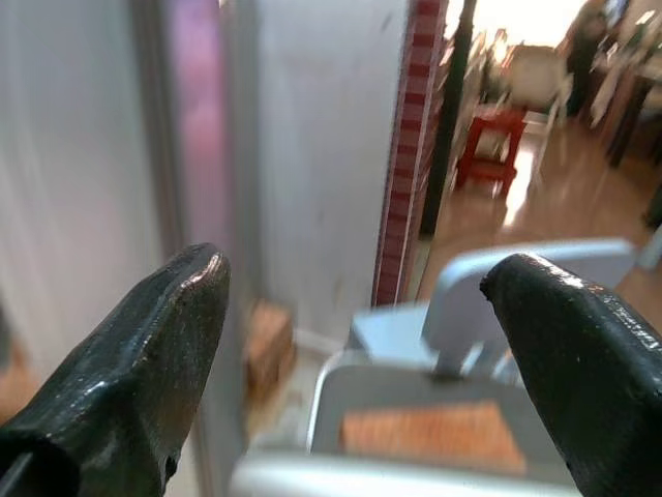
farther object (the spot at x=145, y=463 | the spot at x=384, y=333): the spot at x=384, y=333
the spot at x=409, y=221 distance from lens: 934 millimetres
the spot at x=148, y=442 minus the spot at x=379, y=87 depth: -805 millimetres
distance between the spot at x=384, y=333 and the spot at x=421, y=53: 597 millimetres
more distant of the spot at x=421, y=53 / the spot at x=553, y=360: the spot at x=421, y=53
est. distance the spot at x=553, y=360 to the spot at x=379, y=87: 866 millimetres
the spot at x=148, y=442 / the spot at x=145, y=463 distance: 3 millimetres
